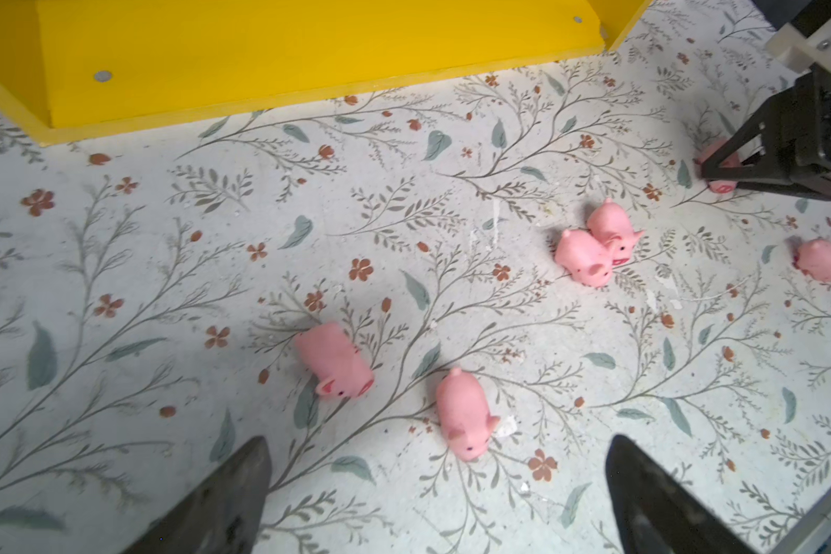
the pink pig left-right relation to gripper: Right
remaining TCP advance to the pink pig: 0.08 m
